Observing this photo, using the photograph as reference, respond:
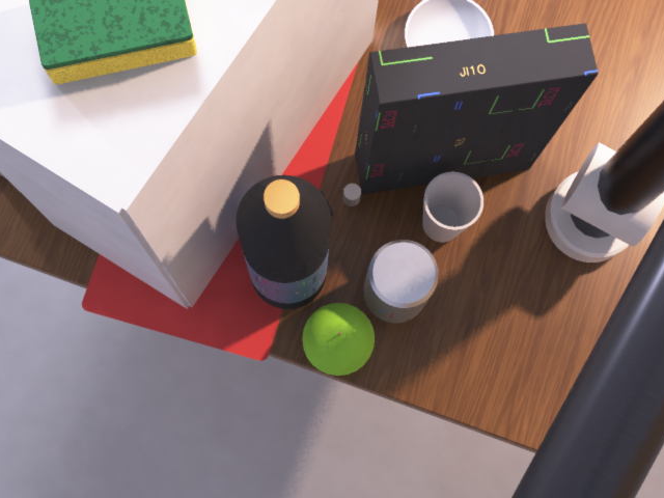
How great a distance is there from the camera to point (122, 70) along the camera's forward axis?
2.402 feet

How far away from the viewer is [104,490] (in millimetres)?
1938

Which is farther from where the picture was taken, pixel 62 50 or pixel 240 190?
pixel 240 190

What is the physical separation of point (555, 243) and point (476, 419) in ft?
0.75

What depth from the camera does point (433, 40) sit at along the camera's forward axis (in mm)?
1195

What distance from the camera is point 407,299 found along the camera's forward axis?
101.2 cm

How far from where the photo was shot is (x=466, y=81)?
87.8cm

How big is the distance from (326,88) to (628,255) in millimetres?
408

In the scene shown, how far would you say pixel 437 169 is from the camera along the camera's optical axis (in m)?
1.10

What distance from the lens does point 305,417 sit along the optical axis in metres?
1.98

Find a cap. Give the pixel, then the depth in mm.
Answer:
(352, 194), 1122 mm

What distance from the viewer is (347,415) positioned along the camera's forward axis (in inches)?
78.03

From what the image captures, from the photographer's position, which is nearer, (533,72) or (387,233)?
(533,72)

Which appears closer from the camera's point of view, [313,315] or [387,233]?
[313,315]

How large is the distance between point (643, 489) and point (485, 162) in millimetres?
1140

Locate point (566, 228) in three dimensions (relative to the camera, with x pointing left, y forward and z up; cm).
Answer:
(-27.2, 111.2, 2.3)

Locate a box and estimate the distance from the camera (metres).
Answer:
(468, 105), 0.911 metres

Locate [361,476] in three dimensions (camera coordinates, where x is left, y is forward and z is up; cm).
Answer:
(-6.0, 195.5, -45.9)

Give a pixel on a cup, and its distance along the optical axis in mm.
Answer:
(450, 205), 1139 mm

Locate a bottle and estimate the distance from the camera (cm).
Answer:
[285, 240], 86.3 cm

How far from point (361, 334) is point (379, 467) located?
0.98 metres
